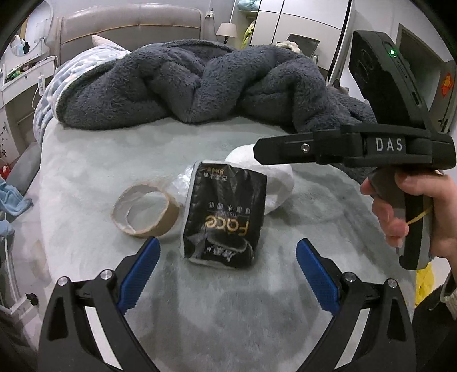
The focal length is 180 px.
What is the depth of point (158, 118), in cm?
27.6
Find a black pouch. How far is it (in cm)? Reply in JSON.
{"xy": [224, 211], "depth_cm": 11.9}
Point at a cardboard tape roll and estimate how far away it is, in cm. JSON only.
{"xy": [165, 221], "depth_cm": 12.3}
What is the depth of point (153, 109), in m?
0.257
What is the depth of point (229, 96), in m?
0.268
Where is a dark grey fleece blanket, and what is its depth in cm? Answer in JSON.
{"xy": [196, 81], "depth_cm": 27.1}
